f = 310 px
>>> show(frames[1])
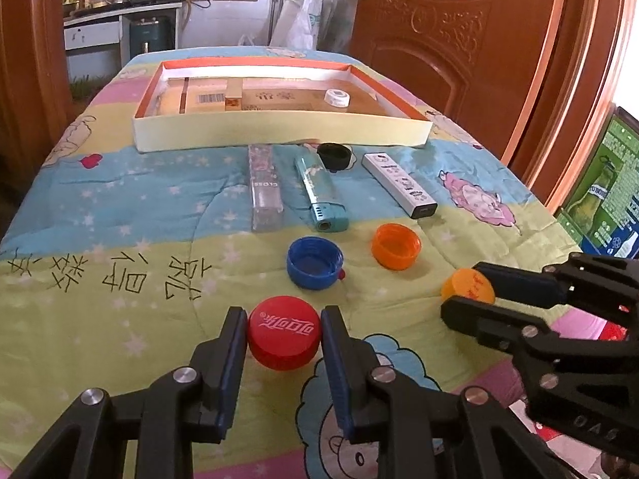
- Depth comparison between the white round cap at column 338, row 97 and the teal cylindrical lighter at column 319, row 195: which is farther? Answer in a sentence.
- The white round cap lies farther out.
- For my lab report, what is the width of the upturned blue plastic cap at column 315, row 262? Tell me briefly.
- Just about 0.031 m.
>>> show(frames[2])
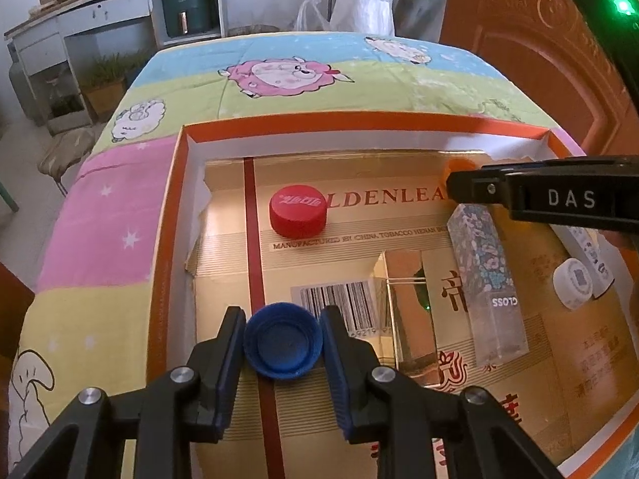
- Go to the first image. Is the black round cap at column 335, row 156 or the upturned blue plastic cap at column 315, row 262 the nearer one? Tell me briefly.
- the upturned blue plastic cap
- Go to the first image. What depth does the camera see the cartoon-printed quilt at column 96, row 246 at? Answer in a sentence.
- It's 0.164 m away.
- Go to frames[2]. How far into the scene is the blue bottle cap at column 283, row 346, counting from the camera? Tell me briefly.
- About 0.110 m from the camera.
